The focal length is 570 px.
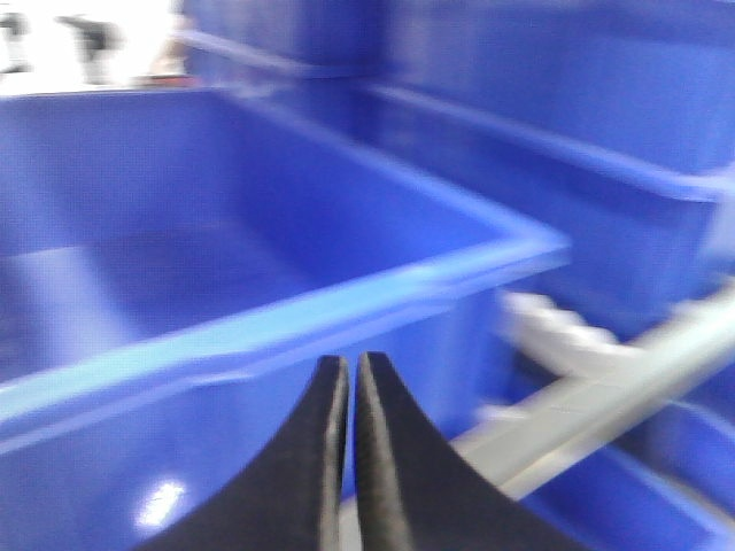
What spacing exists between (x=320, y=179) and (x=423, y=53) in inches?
10.45

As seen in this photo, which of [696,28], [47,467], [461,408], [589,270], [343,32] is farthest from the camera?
[343,32]

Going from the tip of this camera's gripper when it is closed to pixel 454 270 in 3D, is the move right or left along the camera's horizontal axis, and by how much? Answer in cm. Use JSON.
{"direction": "right", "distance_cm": 5.5}

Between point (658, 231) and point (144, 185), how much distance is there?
534mm

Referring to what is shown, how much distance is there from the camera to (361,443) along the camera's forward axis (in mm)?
99

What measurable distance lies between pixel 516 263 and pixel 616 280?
0.28m

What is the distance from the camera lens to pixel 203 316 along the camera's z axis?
1.740ft

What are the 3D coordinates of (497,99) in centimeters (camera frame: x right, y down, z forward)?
(15.7, -16.6, 62.4)

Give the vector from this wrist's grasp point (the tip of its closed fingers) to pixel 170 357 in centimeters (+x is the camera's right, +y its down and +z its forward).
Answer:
(-7.5, 1.3, 11.0)

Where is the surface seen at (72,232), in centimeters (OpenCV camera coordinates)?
(-30.5, -2.0, 61.9)

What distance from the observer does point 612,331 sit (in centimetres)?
56.2

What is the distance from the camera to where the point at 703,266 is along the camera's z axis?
1.839 feet

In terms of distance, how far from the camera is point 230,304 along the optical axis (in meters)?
0.55

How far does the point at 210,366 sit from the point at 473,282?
0.518 ft

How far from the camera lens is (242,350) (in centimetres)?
24.0

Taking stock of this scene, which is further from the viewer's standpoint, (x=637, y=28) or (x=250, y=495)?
(x=637, y=28)

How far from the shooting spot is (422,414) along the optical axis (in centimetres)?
8.9

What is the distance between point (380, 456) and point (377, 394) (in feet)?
0.06

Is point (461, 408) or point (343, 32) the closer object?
point (461, 408)

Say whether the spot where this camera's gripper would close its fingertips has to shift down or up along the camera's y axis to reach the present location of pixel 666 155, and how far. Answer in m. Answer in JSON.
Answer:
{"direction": "up", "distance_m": 0.115}

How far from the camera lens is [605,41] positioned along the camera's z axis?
51.4 cm

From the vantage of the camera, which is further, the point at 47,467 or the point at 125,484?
the point at 125,484

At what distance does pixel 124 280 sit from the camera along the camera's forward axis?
57.1 cm

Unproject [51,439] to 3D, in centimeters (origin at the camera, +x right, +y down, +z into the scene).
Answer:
(-11.4, 7.1, 21.5)

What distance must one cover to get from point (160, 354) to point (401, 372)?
0.473 feet

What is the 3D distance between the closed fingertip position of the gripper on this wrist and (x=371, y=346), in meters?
0.17

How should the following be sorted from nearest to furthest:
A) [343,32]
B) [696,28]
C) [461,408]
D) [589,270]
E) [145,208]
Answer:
[461,408], [696,28], [589,270], [145,208], [343,32]
